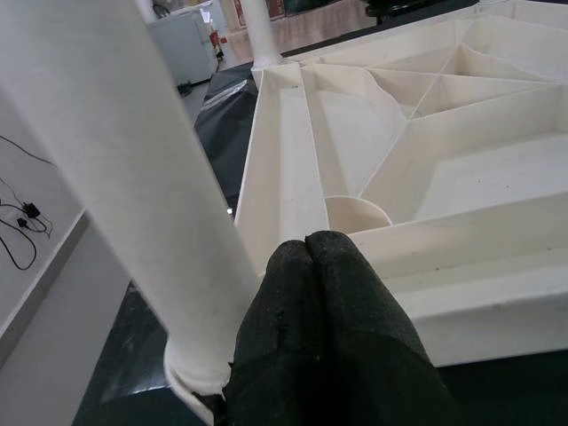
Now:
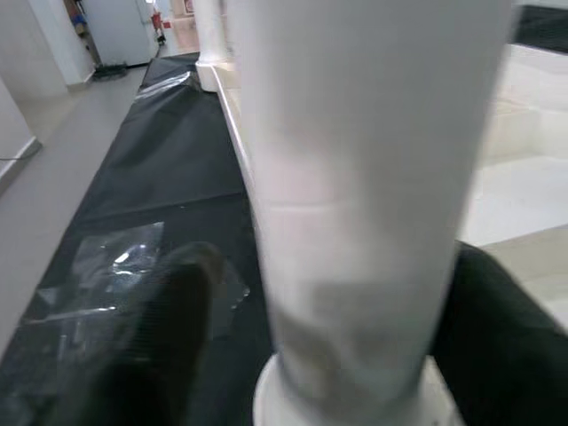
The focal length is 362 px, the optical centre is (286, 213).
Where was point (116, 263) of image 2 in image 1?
hidden
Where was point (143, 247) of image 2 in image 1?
hidden
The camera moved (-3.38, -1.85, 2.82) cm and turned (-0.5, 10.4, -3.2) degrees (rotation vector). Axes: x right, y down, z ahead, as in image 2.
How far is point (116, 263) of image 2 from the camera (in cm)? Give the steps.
Same point in image 1: hidden, so can't triangulate
Estimated depth ≈ 22.8 cm
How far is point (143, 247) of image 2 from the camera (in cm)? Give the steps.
Same point in image 1: hidden, so can't triangulate
Estimated depth ≈ 23.9 cm
